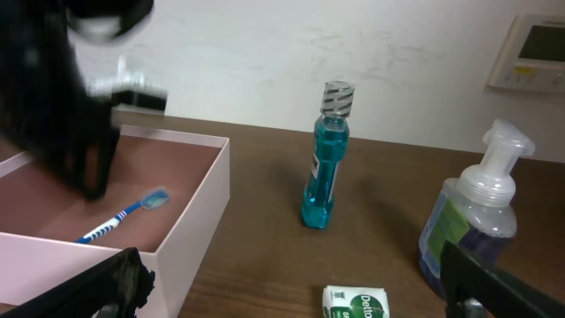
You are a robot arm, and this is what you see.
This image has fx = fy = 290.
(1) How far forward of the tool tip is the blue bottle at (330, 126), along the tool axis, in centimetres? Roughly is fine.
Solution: 21 cm
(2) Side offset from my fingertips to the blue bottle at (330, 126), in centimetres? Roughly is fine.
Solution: Right: 5 cm
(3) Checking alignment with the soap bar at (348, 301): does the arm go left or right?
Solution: Right
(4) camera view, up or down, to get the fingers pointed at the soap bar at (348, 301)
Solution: Down
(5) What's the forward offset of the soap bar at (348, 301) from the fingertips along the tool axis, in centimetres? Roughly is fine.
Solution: 10 cm
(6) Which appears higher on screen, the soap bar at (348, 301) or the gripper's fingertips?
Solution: The gripper's fingertips
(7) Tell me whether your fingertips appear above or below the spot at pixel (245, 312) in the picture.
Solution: Above
